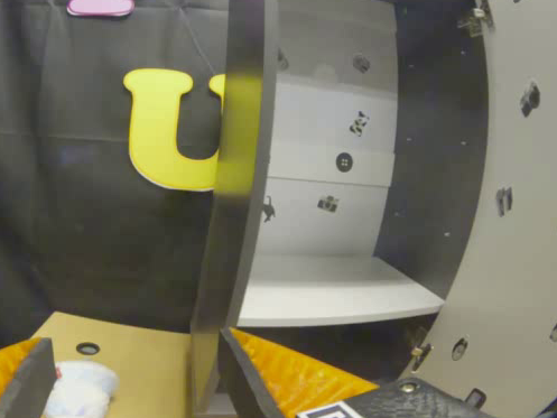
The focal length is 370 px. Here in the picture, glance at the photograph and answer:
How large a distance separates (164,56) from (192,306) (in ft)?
2.372

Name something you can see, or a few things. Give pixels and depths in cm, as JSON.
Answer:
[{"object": "cabinet", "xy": [244, 177], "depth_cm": 41.5}, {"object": "pale shelf", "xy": [334, 302], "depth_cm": 54.1}]

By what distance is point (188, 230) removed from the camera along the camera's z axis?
2.763 ft

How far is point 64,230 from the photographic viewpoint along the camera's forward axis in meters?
0.756

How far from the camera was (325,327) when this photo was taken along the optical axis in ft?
2.645

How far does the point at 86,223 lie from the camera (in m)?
0.769

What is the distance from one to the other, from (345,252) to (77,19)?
2.919ft

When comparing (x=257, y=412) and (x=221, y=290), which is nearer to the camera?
(x=257, y=412)

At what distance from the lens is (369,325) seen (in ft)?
2.433

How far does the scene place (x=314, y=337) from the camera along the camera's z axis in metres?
0.760

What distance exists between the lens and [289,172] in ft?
2.294

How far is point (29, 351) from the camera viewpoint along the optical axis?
11.4 centimetres

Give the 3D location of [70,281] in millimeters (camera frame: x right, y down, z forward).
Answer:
(-514, 233, 795)

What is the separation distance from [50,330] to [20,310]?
135mm

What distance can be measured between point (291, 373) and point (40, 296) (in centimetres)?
93.8

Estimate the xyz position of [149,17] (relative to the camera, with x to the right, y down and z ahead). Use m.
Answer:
(-0.278, -0.528, 0.711)

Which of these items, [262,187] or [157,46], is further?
[157,46]

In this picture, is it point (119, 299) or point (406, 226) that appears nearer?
point (406, 226)
